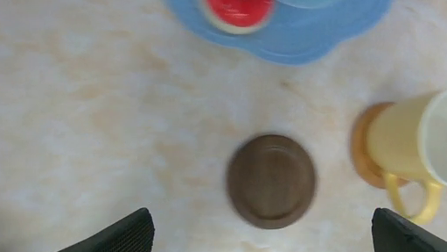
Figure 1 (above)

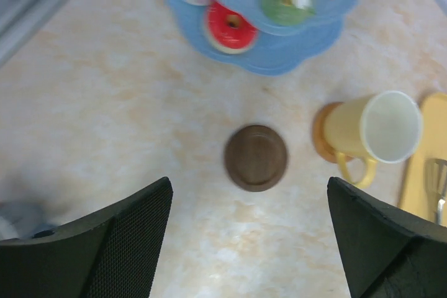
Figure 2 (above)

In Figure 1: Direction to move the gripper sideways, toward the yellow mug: right.
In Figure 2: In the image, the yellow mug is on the right.
